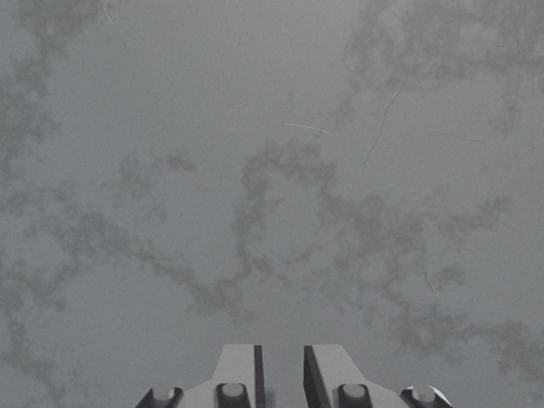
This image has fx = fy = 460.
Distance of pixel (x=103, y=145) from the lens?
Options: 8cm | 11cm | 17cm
17cm
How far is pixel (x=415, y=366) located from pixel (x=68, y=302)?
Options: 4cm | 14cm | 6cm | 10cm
14cm
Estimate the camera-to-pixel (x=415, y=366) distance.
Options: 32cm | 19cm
19cm
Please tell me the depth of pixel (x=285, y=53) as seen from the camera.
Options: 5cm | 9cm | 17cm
17cm
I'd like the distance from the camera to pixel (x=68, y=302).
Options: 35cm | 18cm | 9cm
18cm
